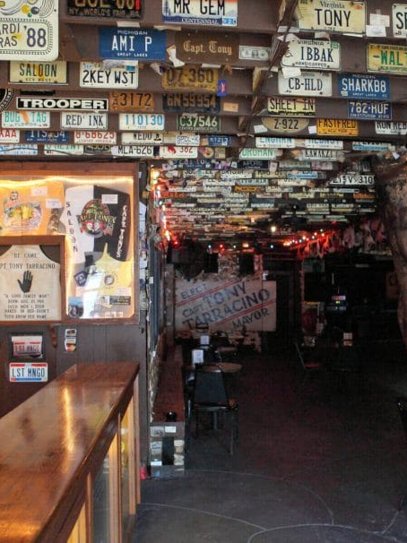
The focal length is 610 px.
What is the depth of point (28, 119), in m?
4.379
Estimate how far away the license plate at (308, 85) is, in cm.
379.9
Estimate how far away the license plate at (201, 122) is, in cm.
468.4
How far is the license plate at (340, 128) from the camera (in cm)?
473.4
